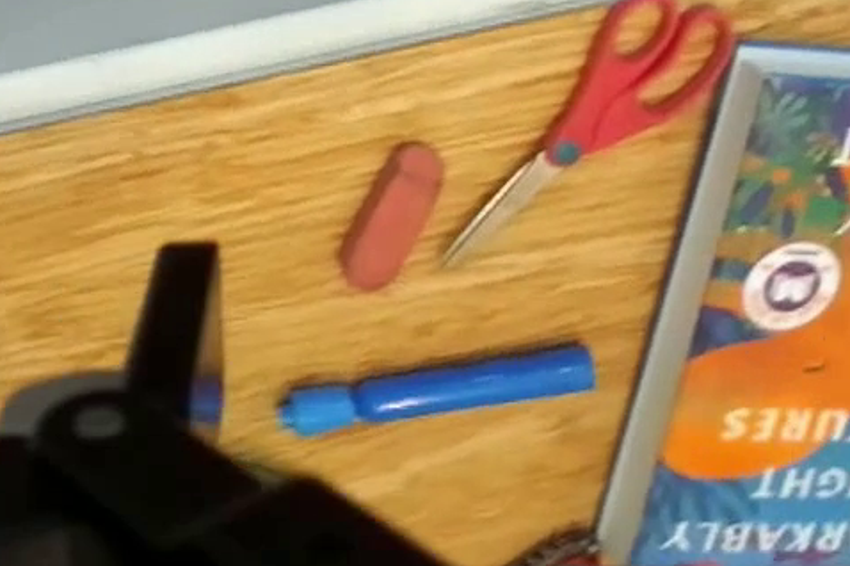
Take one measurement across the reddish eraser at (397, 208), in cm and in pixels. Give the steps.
True size ≈ 5.9 cm
Endpoints: (356, 287), (429, 147)
Apparent size = sqrt((429 - 356)^2 + (287 - 147)^2) = 158 px
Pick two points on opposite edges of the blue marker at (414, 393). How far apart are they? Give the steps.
True size ≈ 12.4 cm
Endpoints: (279, 415), (592, 365)
Apparent size = sqrt((592 - 279)^2 + (415 - 365)^2) = 317 px
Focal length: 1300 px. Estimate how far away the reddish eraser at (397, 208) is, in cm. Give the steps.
Distance = focal length * true size / apparent size = 1300 * 5.9 / 158 = 48.5 cm
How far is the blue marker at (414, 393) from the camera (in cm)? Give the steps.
Distance = focal length * true size / apparent size = 1300 * 12.4 / 317 = 50.9 cm
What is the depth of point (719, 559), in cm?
53.0
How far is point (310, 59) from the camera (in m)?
0.461
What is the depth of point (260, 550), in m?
0.091
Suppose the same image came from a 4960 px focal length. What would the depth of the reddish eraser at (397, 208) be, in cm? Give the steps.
Distance = focal length * true size / apparent size = 4960 * 5.9 / 158 = 185.2 cm
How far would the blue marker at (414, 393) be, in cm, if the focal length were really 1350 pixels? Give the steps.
Distance = focal length * true size / apparent size = 1350 * 12.4 / 317 = 52.8 cm
